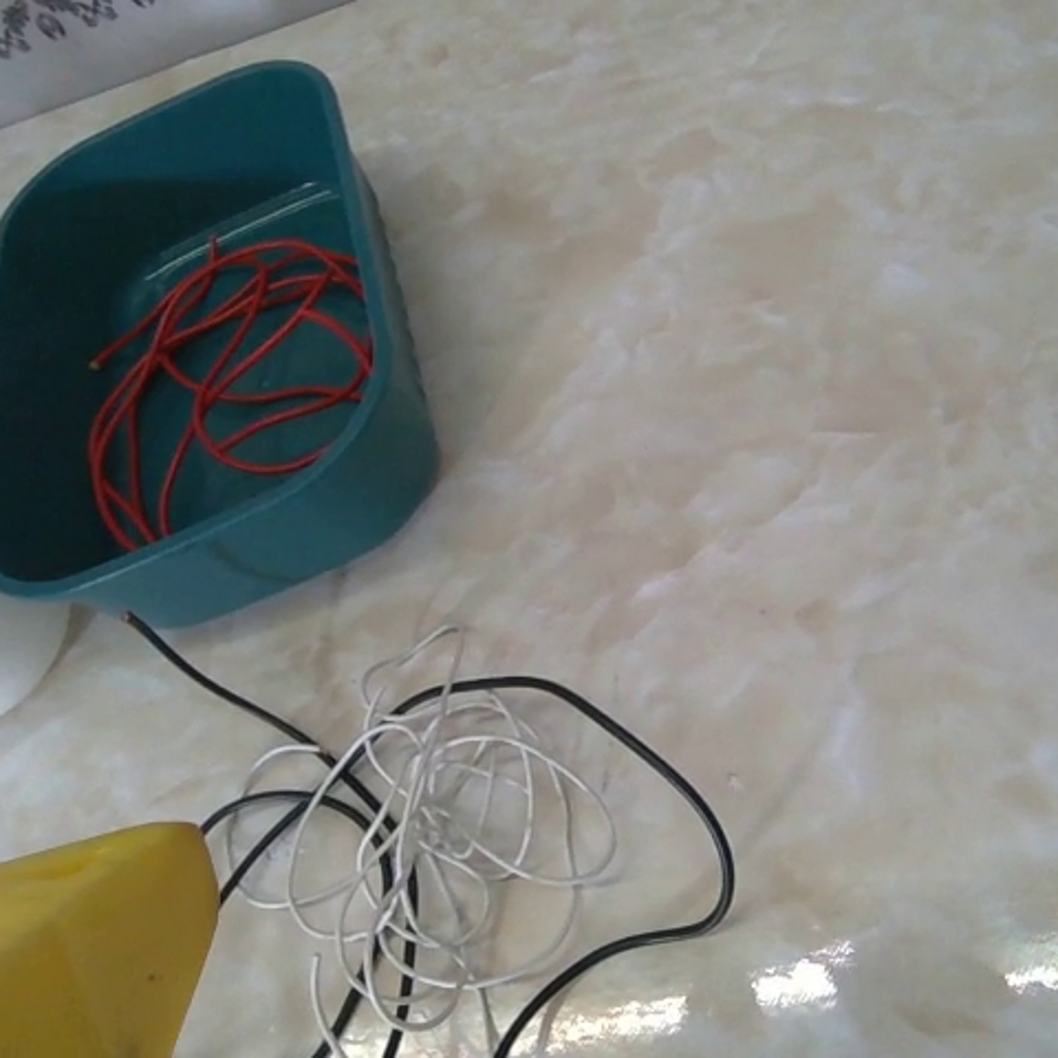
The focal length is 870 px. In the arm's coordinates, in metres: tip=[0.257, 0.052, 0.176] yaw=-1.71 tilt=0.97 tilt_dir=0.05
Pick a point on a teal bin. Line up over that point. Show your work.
Teal bin: at (241, 164)
Spot straight below the gripper: (797, 949)
Offset right in the picture ~ -0.229 m
Offset up in the picture ~ 0.342 m
Picture right, in the arm's axes = (cos(yaw), sin(yaw)) = (cos(-1.71), sin(-1.71)) = (-0.139, -0.990)
Picture up, in the arm's axes = (-sin(yaw), cos(yaw)) = (0.990, -0.139)
Move = offset right * picture right + offset up * picture up = -0.229 * (-0.139, -0.990) + 0.342 * (0.990, -0.139) = (0.370, 0.179) m
Goal = tip + move = (0.257, 0.052) + (0.370, 0.179) = (0.627, 0.231) m
Distance to move = sqrt(0.370**2 + 0.179**2) = 0.411 m
Lined up already (within 0.02 m)? 0.411 >= 0.02, so no
